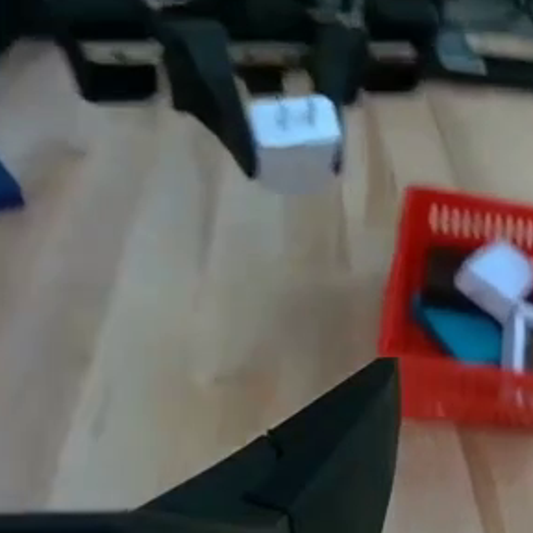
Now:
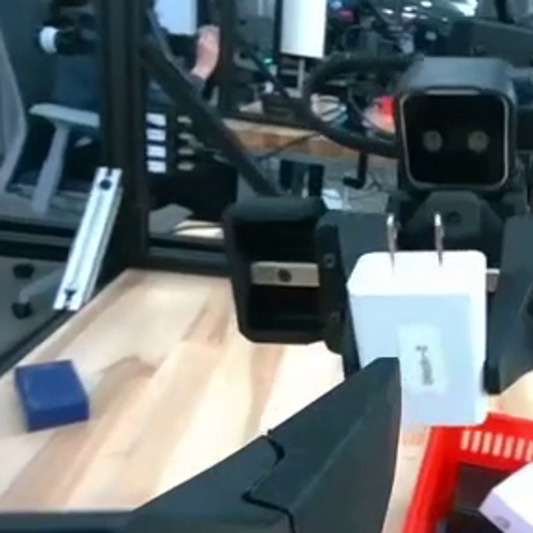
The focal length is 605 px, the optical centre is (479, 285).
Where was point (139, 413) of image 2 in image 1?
[81, 200]
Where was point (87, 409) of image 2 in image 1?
[21, 196]
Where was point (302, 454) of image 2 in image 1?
on the gripper
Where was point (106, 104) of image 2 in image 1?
out of view
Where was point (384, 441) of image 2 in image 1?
on the gripper
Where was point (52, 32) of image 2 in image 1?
out of view
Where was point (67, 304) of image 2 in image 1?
out of view
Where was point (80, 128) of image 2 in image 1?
out of view
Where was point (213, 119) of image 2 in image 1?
out of view
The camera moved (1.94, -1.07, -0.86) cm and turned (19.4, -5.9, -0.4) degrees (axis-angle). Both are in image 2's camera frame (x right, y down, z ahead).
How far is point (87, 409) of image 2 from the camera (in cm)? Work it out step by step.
Match in image 1: (21, 196)
Lens distortion: too large to triangulate
Depth by eye ≈ 39.7 cm
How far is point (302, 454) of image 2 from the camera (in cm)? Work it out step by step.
Match in image 1: it moves with the camera, so can't triangulate
Depth by eye ≈ 7.0 cm
